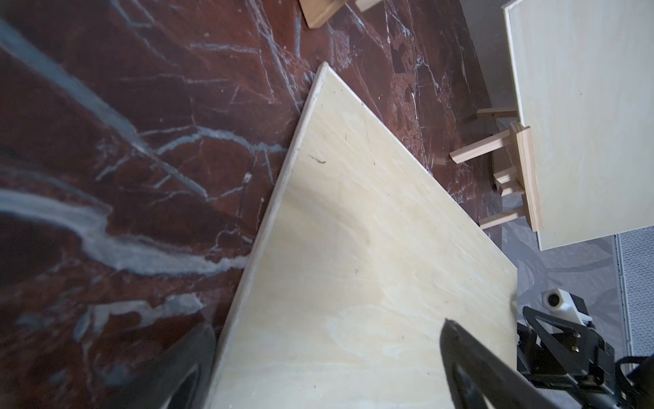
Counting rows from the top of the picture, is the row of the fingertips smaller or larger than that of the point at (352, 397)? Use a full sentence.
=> The row number is smaller for the fingertips.
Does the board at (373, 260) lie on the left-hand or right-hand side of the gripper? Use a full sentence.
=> To bring the tool in line with the board at (373, 260), nudge it right.
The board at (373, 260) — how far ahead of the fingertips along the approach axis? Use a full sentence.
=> The along-axis distance from the fingertips to the board at (373, 260) works out to 7.0 centimeters.
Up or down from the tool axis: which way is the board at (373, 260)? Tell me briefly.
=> It's down in the gripper's frame.
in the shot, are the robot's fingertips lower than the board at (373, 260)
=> Yes.
